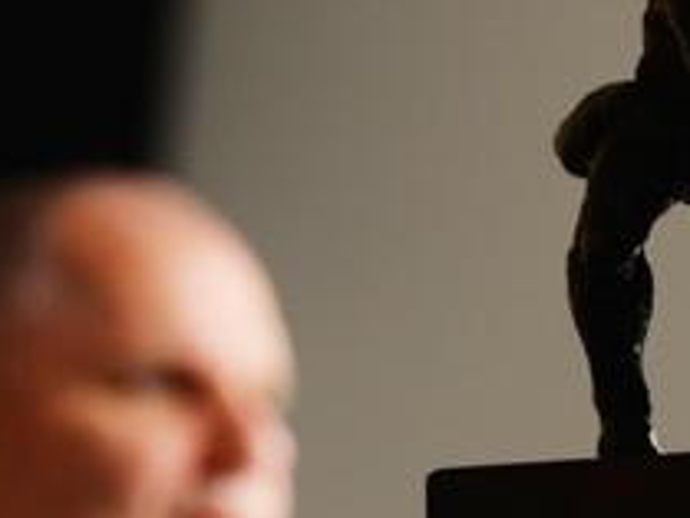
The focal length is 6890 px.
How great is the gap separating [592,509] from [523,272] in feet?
1.36

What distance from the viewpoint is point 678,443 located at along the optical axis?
184 centimetres

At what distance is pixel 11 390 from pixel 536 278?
3.15 meters

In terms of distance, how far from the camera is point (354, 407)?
2.59m

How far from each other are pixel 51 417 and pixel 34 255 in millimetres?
237

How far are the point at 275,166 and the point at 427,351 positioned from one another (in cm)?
596

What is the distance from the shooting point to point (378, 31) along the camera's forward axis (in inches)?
346

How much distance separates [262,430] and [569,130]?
10.1ft

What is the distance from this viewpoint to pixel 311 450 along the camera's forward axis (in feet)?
9.61

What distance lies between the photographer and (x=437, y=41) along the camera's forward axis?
2829mm

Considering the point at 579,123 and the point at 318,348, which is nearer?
the point at 579,123

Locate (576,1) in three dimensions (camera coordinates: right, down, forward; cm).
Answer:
(7, -8, 211)

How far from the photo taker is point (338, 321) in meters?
3.93

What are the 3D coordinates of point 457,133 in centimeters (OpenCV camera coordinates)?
(4, -4, 216)

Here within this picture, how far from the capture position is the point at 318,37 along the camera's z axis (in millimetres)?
8254

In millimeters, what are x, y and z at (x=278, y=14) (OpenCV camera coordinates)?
(-79, -291, 8223)

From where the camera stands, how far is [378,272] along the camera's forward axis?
3384 mm

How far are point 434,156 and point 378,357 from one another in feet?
1.24

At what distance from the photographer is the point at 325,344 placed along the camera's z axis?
3.38 meters
